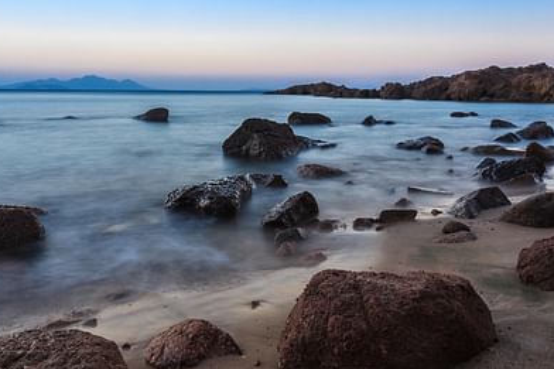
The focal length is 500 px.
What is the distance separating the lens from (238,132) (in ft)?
57.6

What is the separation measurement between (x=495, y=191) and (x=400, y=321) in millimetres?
6026

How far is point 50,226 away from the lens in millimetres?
7958

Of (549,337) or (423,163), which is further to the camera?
(423,163)

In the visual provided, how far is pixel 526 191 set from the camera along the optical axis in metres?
9.86

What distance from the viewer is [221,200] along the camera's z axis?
8.38m

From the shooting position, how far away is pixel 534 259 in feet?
14.8

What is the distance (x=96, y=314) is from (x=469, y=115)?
40.1 meters

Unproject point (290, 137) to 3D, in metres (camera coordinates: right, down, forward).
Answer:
(0.48, -1.61, 17.35)

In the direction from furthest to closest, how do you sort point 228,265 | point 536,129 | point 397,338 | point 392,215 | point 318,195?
1. point 536,129
2. point 318,195
3. point 392,215
4. point 228,265
5. point 397,338

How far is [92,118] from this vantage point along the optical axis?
36.8 metres

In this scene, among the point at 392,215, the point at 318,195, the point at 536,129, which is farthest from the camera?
the point at 536,129

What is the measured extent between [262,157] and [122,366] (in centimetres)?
1301

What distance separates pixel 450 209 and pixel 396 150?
10.3 m

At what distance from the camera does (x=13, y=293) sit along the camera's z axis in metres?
5.21

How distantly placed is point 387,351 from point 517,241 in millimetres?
3776

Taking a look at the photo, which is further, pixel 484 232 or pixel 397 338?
pixel 484 232

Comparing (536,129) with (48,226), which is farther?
(536,129)

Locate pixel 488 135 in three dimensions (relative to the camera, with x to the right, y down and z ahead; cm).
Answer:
(1038, -241, 2430)

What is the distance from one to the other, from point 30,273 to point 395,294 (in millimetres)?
4426

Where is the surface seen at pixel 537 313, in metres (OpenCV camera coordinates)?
(2.05, 1.01, 3.84)

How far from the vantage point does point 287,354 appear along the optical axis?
3.05 metres

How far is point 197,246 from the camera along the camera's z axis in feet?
22.4
